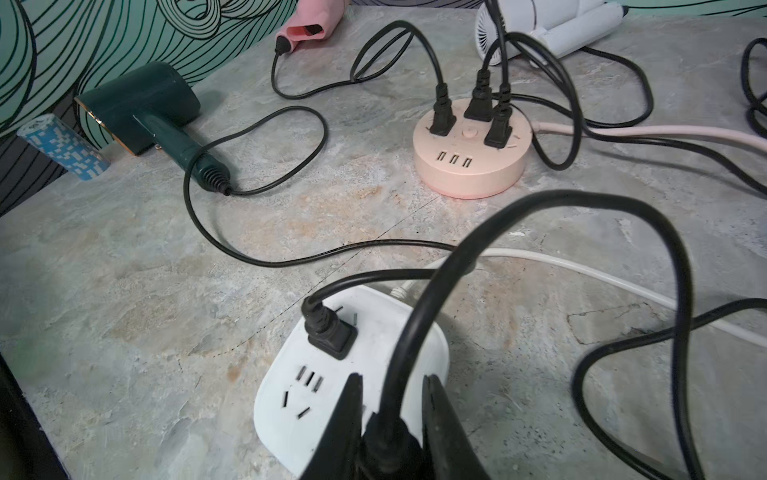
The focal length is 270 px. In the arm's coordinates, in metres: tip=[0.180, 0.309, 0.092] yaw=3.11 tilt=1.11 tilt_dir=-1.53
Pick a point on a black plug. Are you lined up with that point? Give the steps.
Black plug: pixel (480, 105)
Where the gripper would land if it went straight down: (391, 391)
Error right in the picture ~ 0.077 m
Error up in the picture ~ 0.227 m
Picture right, in the arm's axes = (cos(yaw), sin(yaw)) = (cos(3.11), sin(3.11)) = (-1.000, 0.032)
Picture up, in the arm's axes = (-sin(yaw), cos(yaw)) = (-0.032, -1.000)
Move = error right * picture right + error up * picture up = 0.077 * (-1.000, 0.032) + 0.227 * (-0.032, -1.000) = (-0.084, -0.225) m
Target = tip + move = (0.180, 0.309) + (-0.084, -0.225) = (0.096, 0.084) m
Distance to move = sqrt((-0.084)**2 + (-0.225)**2) = 0.240 m
Lined up (within 0.02 m)? 0.240 >= 0.02, so no
